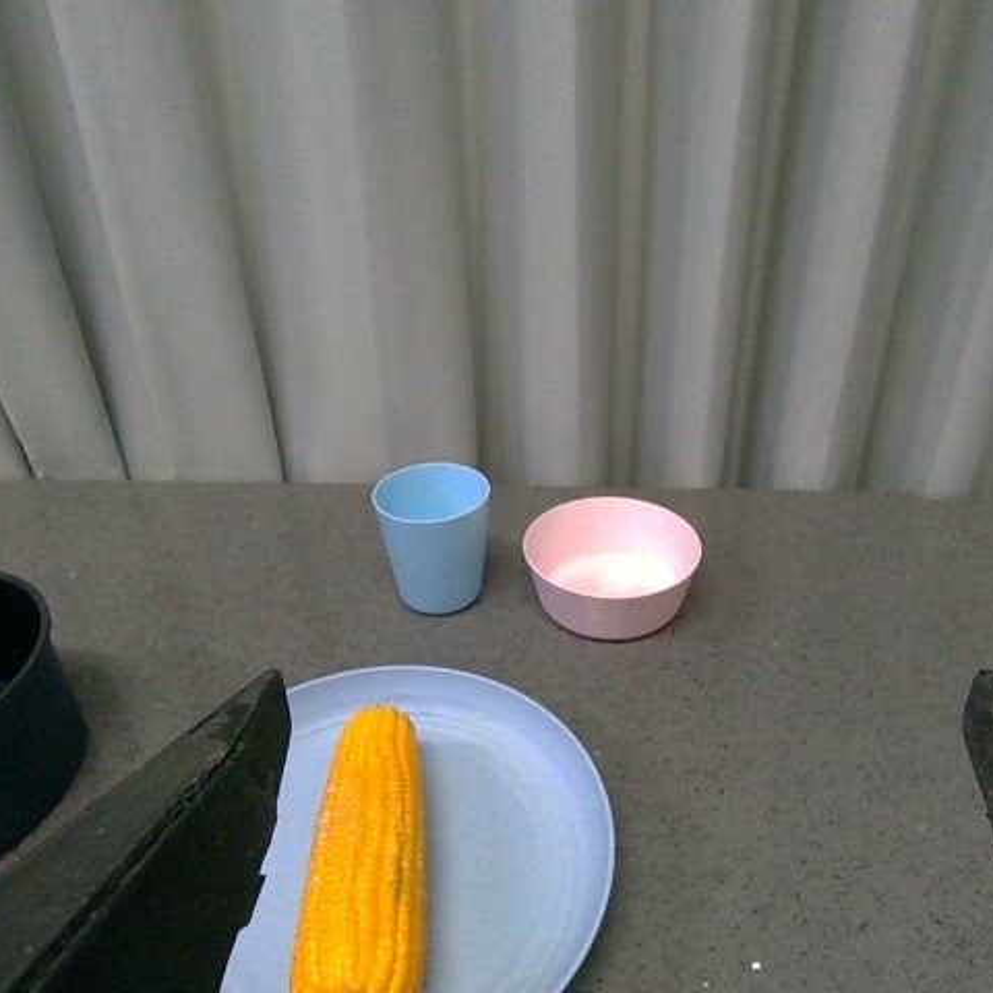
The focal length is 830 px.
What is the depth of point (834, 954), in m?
0.354
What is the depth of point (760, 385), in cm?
69.8
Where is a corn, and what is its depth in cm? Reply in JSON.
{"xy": [358, 855], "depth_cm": 34.2}
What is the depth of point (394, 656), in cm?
52.7
